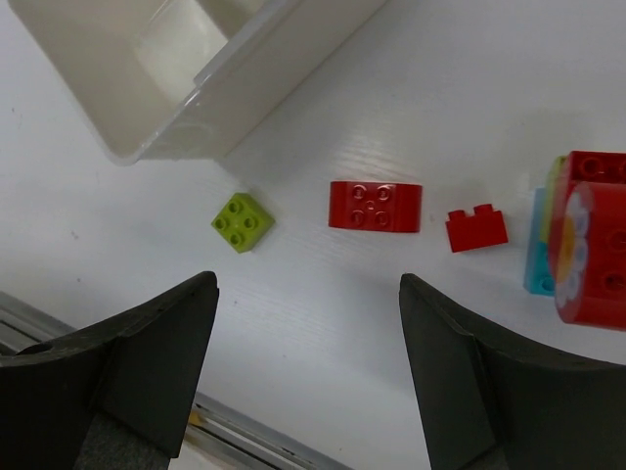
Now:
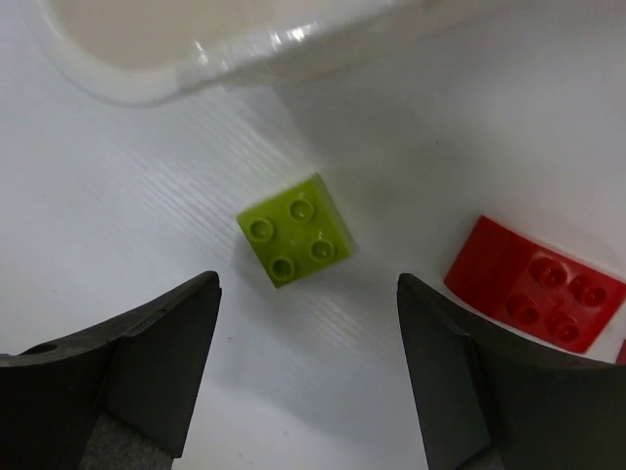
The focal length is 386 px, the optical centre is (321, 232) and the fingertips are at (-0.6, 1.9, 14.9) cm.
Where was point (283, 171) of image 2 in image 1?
[226, 196]
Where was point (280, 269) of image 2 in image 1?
[234, 240]
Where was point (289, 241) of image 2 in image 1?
[234, 225]
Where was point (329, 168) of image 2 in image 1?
[250, 189]
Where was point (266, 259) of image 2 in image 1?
[226, 237]
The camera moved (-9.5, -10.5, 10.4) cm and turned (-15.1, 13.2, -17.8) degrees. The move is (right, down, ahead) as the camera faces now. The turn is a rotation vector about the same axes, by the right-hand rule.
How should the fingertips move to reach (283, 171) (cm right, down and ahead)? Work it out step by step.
In image 1: (226, 196)
Lens distortion: small
With the camera's turn undone = (226, 196) rotated by (15.1, -13.2, 17.8) degrees = (150, 33)
Parallax in y = 33 - 171 = -138 px
Pixels from centre = 33 - 232 = -199 px
Depth = (focal length * move down - pixels from centre * move ahead) / parallax = (386 * (-10.5) - (-199) * 10.4) / (-138) = (-4053 - (-2069.6)) / (-138) = -1983.4 / (-138) = 14.4 cm
Right of the camera = (x - centre x) * depth / focal length = (283 - 321) * 14.4 / 386 = -1.4 cm
Down from the camera = (y - centre y) * depth / focal length = (171 - 232) * 14.4 / 386 = -2.3 cm
Offset = (right, down, depth) - fingertips = (-1.4, -2.3, 14.4) - (-0.6, 1.9, 14.9) = (-0.8, -4.2, -0.5) cm
Between the fingers? no
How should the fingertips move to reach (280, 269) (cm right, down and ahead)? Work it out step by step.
In image 1: (234, 240)
Lens distortion: small
With the camera's turn undone = (234, 240) rotated by (15.1, -13.2, 17.8) degrees = (148, 88)
Parallax in y = 88 - 269 = -181 px
Pixels from centre = 88 - 232 = -144 px
Depth = (focal length * move down - pixels from centre * move ahead) / parallax = (386 * (-10.5) - (-144) * 10.4) / (-181) = (-4053 - (-1497.6)) / (-181) = -2555.4 / (-181) = 14.1 cm
Right of the camera = (x - centre x) * depth / focal length = (280 - 321) * 14.1 / 386 = -1.5 cm
Down from the camera = (y - centre y) * depth / focal length = (269 - 232) * 14.1 / 386 = 1.4 cm
Offset = (right, down, depth) - fingertips = (-1.5, 1.4, 14.1) - (-0.6, 1.9, 14.9) = (-0.9, -0.5, -0.8) cm
Between the fingers? yes
